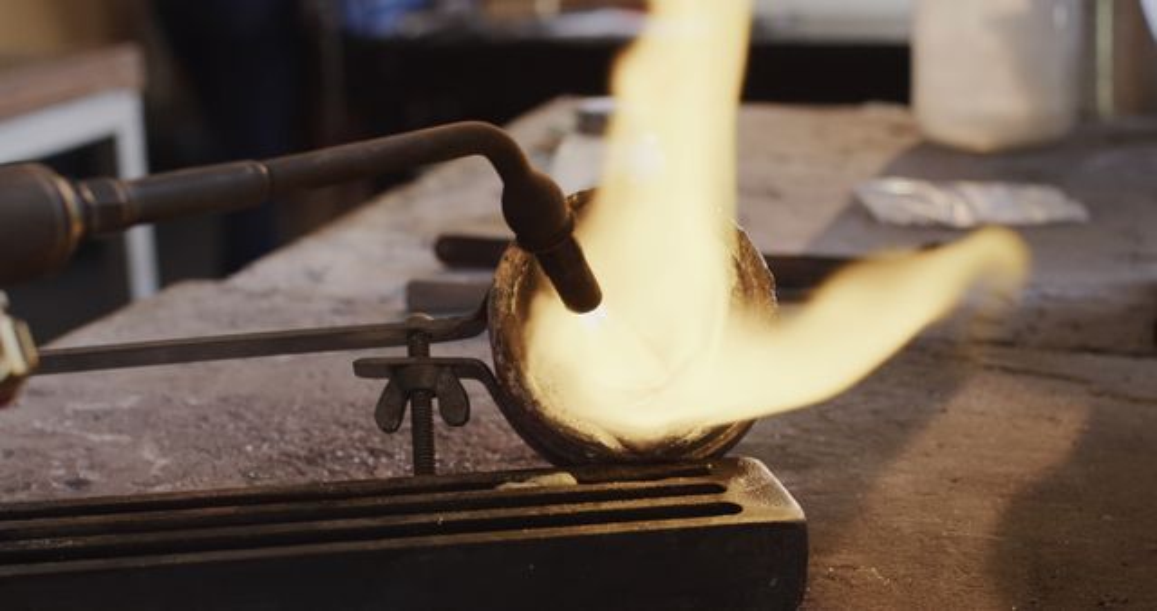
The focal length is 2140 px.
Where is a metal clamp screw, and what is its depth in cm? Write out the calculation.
Location: (423, 391)
Edges: (420, 315), (429, 474)
Size in pixels = √((429 - 420)² + (474 - 315)²) = 159 px
Physical size ≈ 4.1 cm
Depth = focal length · physical size / size in pixels = 2140 · 4.1 / 159 = 55.2 cm
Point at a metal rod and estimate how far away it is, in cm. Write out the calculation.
Location: (253, 346)
Edges: (40, 364), (485, 324)
Size in pixels = √((485 - 40)² + (364 - 324)²) = 447 px
Physical size ≈ 11.7 cm
Depth = focal length · physical size / size in pixels = 2140 · 11.7 / 447 = 56.0 cm
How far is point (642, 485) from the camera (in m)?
0.533
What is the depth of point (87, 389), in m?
0.665
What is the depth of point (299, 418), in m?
0.644
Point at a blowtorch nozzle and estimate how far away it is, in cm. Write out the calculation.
Location: (552, 239)
Edges: (519, 181), (590, 310)
Size in pixels = √((590 - 519)² + (310 - 181)²) = 147 px
Physical size ≈ 3.5 cm
Depth = focal length · physical size / size in pixels = 2140 · 3.5 / 147 = 51.0 cm
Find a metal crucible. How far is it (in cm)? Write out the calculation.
Location: (561, 431)
Edges: (496, 369), (774, 311)
Size in pixels = √((774 - 496)² + (369 - 311)²) = 284 px
Physical size ≈ 7.4 cm
Depth = focal length · physical size / size in pixels = 2140 · 7.4 / 284 = 55.8 cm
